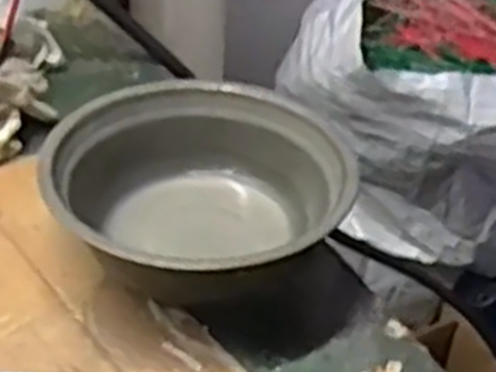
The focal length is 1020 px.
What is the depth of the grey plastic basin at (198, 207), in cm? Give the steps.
Edge pixels: (40, 191), (358, 191)
True size ~ 20.3 cm
Size in pixels = 358 - 40 = 318 px
Distance from the camera = focal length * true size / size in pixels = 1020 * 20.3 / 318 = 65.1 cm
